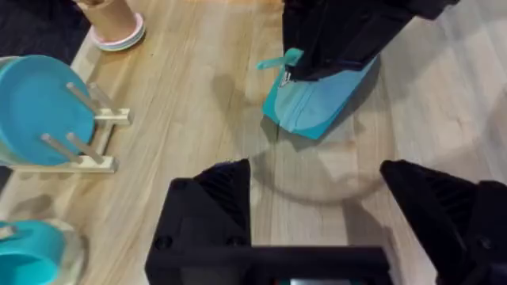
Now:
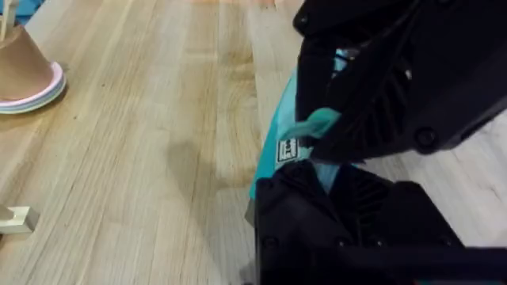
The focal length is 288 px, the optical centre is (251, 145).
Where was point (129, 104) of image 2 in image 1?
[187, 45]
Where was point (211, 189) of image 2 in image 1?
[239, 107]
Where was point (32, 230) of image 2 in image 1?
[131, 124]
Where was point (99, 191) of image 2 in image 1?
[168, 104]
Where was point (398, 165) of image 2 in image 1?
[384, 97]
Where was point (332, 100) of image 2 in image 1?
[298, 42]
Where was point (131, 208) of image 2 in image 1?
[188, 115]
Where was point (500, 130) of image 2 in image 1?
[490, 73]
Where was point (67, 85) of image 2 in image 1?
[146, 30]
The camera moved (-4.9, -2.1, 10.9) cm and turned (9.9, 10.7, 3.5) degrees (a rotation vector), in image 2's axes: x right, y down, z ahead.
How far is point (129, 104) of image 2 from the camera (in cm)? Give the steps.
Same point in image 1: (187, 45)
Lens distortion: small
Corrected for the turn = (187, 45) rotated by (-9.9, -10.7, -3.5) degrees = (127, 100)
Shift in y = 100 - 104 = -4 px, too small to triangulate
Estimated depth ≈ 31.6 cm
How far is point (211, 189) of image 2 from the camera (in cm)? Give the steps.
Same point in image 1: (239, 107)
Lens distortion: small
Corrected for the turn = (239, 107) rotated by (-9.9, -10.7, -3.5) degrees = (183, 159)
Shift in y = 159 - 189 = -30 px
Pixels from centre = 159 - 145 = 14 px
Depth = (focal length · move down - pixels from centre · move ahead) / shift = (288 · (-2.1) - 14 · 10.9) / (-30) = (-604.8 - 152.6) / (-30) = -757.4 / (-30) = 25.2 cm
